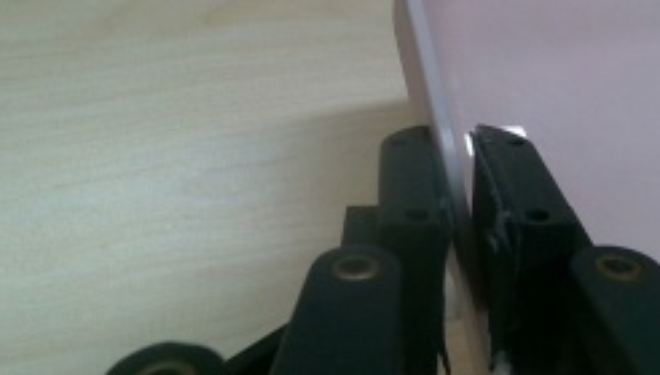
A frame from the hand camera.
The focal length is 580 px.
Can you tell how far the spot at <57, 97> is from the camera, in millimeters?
203 mm

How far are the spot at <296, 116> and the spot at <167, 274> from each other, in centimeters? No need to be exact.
7 cm

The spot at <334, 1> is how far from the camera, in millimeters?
223 mm

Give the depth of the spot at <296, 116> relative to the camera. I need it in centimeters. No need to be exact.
22 cm

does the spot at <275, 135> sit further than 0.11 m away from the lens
yes

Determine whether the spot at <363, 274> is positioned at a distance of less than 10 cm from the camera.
yes

